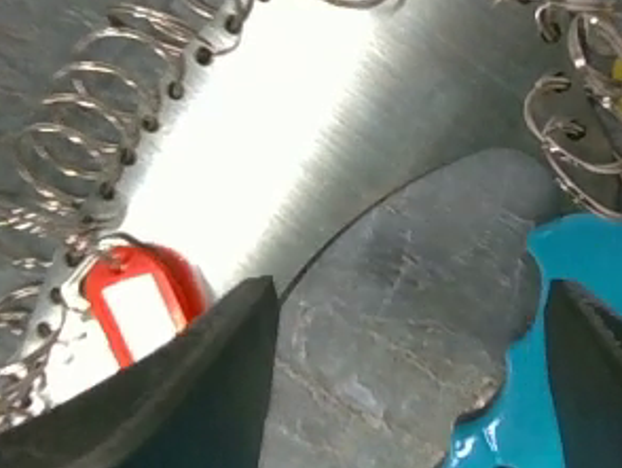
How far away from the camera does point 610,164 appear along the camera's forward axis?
0.16 metres

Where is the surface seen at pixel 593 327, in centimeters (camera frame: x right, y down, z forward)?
(4.0, 1.3, 11.4)

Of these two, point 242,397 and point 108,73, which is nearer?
point 242,397

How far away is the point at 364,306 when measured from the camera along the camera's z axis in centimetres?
18.0

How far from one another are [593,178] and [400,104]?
42mm

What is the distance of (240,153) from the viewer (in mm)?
181

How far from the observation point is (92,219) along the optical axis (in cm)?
19.6

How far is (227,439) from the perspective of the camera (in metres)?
0.12

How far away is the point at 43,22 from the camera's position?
0.19m

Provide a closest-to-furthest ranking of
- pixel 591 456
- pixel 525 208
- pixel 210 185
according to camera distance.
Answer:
pixel 591 456 < pixel 525 208 < pixel 210 185

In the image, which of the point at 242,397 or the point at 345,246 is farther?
the point at 345,246

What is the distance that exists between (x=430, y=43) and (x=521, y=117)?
0.02 m

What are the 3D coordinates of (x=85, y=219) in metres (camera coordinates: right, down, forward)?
(-0.051, -0.004, 0.196)

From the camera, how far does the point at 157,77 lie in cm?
18.4

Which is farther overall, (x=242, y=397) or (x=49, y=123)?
(x=49, y=123)

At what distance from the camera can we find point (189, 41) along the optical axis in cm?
17.9

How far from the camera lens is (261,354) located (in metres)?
0.14

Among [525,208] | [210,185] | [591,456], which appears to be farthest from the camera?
[210,185]

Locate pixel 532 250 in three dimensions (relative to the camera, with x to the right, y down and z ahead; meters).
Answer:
(0.044, 0.003, 0.163)

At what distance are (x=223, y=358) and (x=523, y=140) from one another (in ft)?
0.26

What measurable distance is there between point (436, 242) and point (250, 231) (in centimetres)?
4.1

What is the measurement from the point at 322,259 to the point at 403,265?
0.058ft

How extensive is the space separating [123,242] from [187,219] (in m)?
0.02
